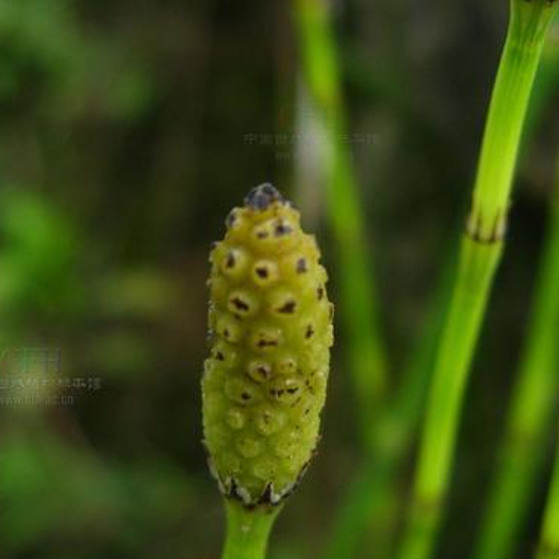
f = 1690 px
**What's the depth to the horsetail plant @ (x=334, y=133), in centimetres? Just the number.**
14.9

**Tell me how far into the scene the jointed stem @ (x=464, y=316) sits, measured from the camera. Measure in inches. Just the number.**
3.8

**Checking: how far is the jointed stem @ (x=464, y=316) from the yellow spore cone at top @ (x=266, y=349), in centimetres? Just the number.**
1.8

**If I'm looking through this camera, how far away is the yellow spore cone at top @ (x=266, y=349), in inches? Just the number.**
3.2

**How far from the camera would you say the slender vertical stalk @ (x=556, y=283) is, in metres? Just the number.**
0.126

